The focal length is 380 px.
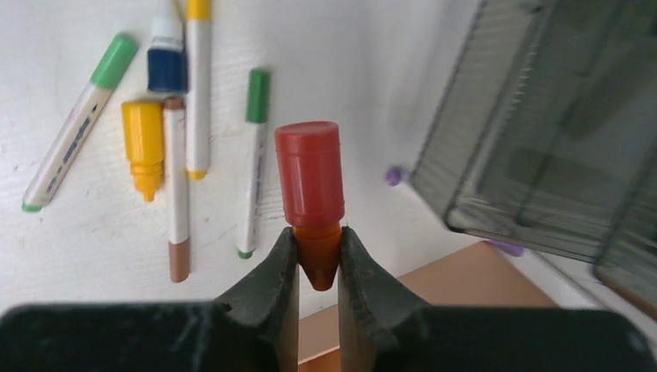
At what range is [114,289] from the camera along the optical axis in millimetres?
259

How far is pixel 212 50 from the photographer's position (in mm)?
218

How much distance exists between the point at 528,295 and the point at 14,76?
0.323 m

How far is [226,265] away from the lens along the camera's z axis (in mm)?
264

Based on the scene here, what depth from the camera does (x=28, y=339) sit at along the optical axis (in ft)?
0.102

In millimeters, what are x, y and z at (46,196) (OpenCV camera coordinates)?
(-174, 7, 227)

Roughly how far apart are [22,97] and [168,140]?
86 mm

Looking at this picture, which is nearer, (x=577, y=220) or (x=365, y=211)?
(x=577, y=220)

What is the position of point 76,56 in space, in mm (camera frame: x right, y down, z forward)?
(-143, -73, 211)

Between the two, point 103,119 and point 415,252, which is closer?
point 103,119

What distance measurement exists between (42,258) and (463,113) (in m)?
0.275

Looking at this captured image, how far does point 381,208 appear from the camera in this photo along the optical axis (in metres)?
0.264

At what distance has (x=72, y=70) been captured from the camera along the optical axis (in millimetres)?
213

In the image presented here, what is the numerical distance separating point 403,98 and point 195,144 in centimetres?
13.3

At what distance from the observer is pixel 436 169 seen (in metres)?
0.174

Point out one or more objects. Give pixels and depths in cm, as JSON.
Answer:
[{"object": "yellow marker", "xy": [143, 148], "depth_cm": 21.5}, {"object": "short red-capped marker", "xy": [309, 174], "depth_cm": 11.1}]

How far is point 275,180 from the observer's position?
0.249 m

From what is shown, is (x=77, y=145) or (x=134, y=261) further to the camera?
(x=134, y=261)
